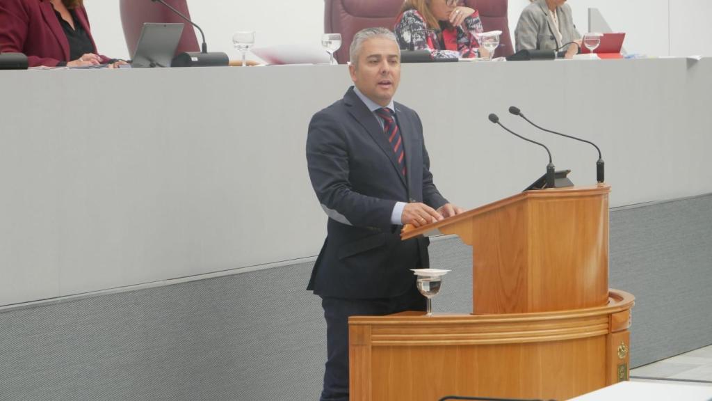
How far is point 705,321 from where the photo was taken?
11.0 m

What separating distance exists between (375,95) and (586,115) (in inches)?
158

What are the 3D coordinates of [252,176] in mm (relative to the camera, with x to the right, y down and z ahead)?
(-351, -81, 7375)

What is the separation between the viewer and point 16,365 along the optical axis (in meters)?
6.14

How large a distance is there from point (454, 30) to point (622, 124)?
93cm

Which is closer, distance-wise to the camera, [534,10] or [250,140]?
[250,140]

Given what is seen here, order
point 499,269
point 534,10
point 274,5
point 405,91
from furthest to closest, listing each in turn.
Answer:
point 274,5
point 534,10
point 405,91
point 499,269

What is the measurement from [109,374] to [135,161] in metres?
0.66

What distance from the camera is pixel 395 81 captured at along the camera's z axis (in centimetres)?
591

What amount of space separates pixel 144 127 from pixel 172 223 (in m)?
0.33

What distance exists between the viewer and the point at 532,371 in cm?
530

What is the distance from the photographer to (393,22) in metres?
10.6

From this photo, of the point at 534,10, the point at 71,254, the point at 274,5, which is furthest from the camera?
the point at 274,5

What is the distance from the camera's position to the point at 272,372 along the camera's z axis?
7.48 meters

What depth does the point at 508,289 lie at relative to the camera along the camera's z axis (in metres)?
5.38

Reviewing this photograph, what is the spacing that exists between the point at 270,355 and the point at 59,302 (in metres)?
1.30

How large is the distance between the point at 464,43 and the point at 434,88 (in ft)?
6.09

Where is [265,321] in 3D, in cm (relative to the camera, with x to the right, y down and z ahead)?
(-31, 41, 746)

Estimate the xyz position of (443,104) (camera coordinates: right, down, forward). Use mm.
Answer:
(344, -380, 8609)

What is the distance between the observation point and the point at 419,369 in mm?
5301

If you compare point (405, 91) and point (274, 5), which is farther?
point (274, 5)

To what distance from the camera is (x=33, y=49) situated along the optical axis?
7.62 m

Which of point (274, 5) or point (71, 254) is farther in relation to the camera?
point (274, 5)
